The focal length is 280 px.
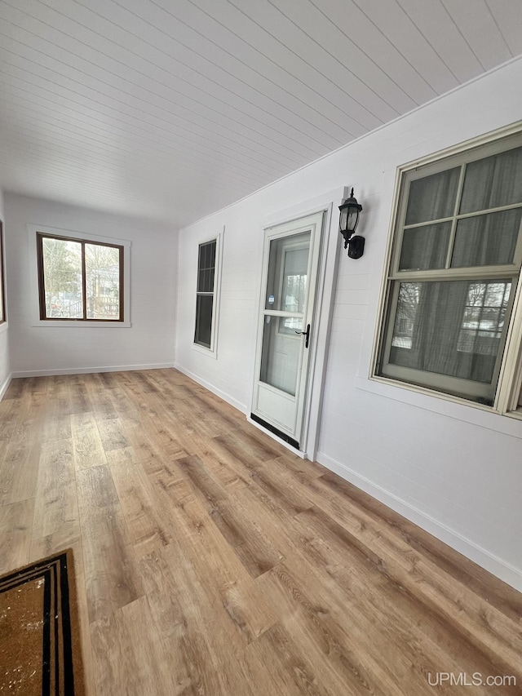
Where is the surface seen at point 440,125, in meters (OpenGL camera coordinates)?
(1.13, 1.41, -1.75)

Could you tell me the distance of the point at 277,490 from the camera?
84.3 inches

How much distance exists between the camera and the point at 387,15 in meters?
1.29

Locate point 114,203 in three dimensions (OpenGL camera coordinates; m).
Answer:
(-2.20, 2.17, -4.18)

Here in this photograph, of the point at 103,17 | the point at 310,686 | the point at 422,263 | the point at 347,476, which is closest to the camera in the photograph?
the point at 310,686

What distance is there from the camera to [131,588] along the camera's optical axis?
134 centimetres

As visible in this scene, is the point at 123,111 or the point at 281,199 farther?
the point at 281,199

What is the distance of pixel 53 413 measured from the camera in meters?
3.21

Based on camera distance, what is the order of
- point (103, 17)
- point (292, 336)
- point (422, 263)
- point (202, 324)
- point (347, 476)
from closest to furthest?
1. point (103, 17)
2. point (422, 263)
3. point (347, 476)
4. point (292, 336)
5. point (202, 324)

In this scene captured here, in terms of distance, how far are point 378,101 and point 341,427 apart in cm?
236

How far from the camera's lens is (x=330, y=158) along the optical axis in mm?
2432

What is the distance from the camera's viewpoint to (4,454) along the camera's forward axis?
7.68 feet

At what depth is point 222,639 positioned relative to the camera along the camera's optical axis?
1168 mm

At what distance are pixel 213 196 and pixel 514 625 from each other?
14.5 ft

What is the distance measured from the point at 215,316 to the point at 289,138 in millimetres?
2506

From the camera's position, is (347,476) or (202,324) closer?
(347,476)

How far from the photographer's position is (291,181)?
287cm

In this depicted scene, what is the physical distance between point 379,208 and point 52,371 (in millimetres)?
5303

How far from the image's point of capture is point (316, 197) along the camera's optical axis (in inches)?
98.7

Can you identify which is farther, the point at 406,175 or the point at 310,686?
the point at 406,175

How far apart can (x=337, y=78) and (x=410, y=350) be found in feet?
5.79

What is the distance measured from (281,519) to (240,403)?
1.98 meters

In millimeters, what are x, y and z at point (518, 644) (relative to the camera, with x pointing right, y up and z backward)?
(1147, -1320, -1239)
